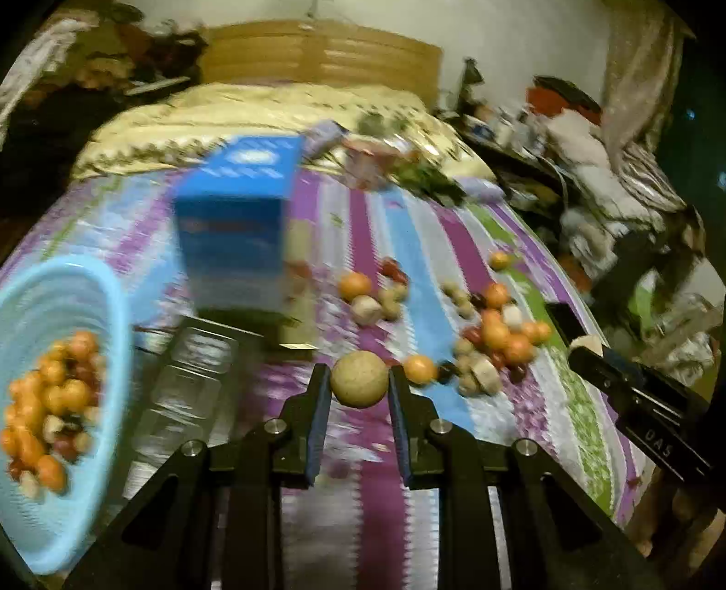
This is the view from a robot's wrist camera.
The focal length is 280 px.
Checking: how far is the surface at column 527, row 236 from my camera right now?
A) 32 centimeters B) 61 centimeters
B
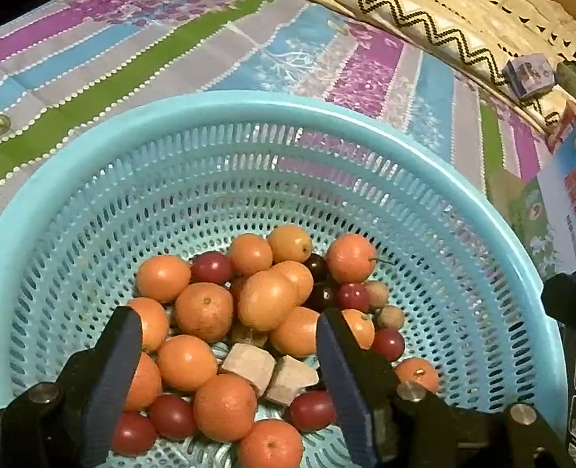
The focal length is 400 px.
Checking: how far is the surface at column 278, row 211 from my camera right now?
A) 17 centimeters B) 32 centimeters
B
